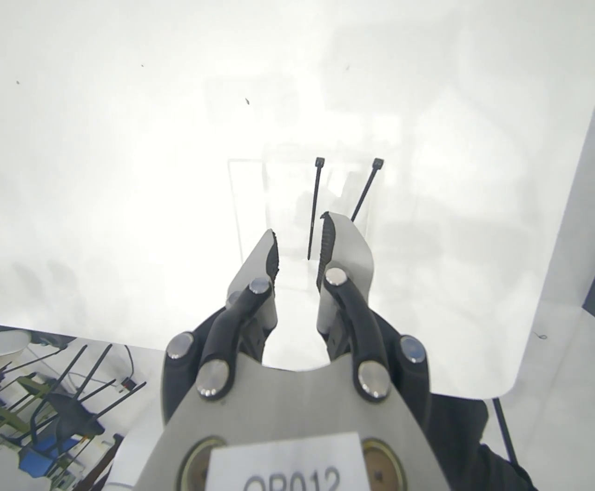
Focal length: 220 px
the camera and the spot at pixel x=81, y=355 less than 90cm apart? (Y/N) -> N
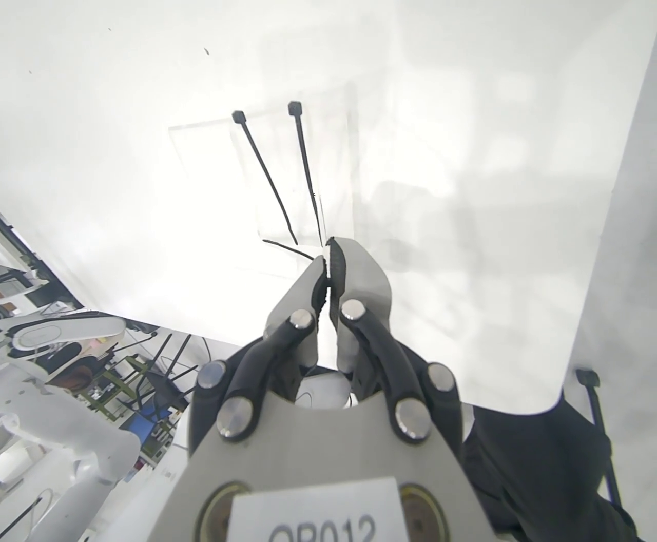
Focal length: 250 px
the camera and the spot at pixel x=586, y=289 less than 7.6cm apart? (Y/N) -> N
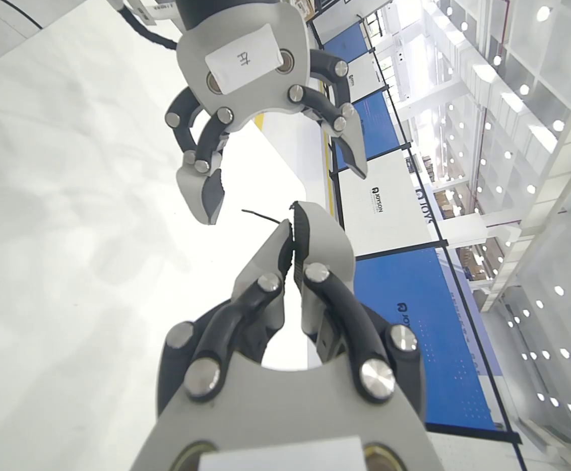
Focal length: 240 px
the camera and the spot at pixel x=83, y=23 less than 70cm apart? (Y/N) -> Y
